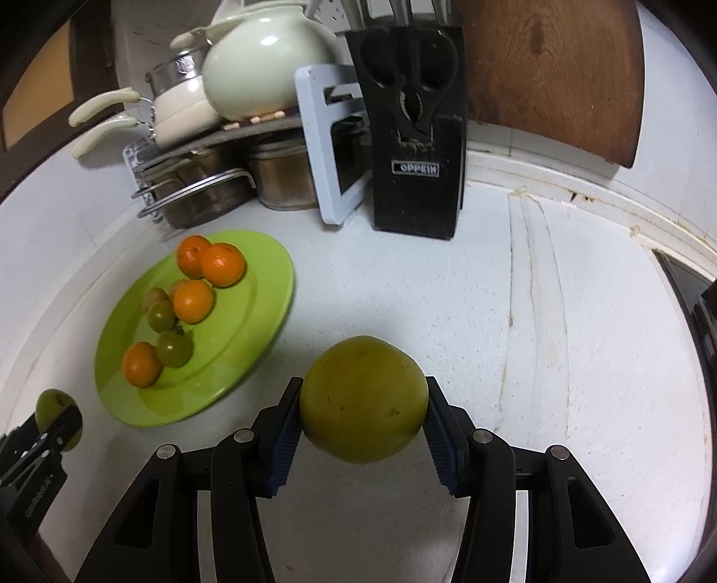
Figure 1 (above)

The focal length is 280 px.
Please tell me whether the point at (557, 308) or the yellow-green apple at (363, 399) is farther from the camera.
the point at (557, 308)
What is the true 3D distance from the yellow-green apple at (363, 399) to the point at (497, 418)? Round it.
about 10 cm
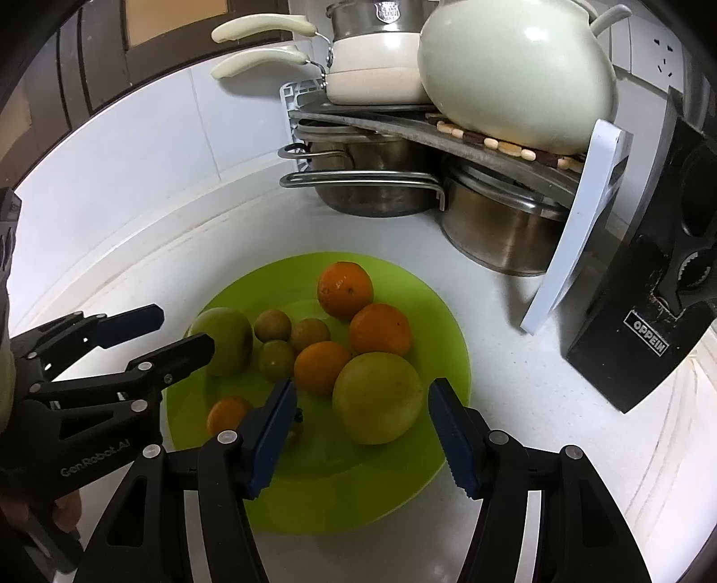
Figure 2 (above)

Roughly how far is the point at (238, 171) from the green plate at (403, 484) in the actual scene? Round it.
about 44 cm
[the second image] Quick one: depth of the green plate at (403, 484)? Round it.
about 12 cm
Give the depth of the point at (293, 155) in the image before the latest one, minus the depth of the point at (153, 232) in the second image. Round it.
-5 cm
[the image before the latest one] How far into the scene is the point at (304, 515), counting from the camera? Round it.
about 11 cm
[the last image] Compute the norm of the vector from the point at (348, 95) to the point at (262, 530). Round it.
about 37 cm
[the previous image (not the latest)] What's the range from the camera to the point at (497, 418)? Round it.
about 13 cm
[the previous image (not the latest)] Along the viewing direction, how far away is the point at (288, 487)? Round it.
about 12 cm
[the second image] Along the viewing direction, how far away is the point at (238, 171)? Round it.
about 35 cm
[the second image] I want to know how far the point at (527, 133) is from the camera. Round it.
about 12 cm
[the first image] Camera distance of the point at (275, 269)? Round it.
about 22 cm
